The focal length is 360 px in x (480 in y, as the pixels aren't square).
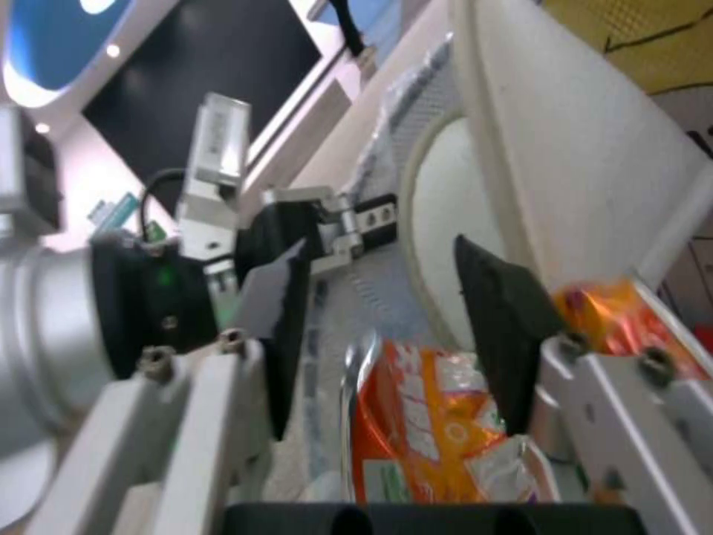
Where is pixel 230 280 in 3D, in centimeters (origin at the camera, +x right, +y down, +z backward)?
(-6.3, 0.5, -17.9)

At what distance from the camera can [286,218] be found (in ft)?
0.599

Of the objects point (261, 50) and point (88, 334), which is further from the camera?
point (261, 50)

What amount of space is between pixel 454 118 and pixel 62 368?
0.715 feet

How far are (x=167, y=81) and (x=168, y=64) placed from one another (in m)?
0.164

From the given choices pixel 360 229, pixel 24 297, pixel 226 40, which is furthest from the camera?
pixel 226 40

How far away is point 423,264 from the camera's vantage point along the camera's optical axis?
22.0 cm

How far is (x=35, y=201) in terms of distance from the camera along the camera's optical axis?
0.174m

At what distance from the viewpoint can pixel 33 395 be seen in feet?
0.481

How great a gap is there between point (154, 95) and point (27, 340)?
5.639 meters

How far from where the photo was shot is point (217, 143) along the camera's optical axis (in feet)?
0.650

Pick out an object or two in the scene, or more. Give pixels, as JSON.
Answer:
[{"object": "orange wrapper", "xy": [423, 423]}]

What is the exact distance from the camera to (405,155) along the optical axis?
228 mm

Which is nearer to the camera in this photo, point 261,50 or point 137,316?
point 137,316

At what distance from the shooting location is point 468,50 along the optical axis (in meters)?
0.152

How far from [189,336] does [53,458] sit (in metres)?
0.069

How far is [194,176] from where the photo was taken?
19.1 cm

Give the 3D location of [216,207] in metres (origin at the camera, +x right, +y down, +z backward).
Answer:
(-0.074, -0.023, -0.188)
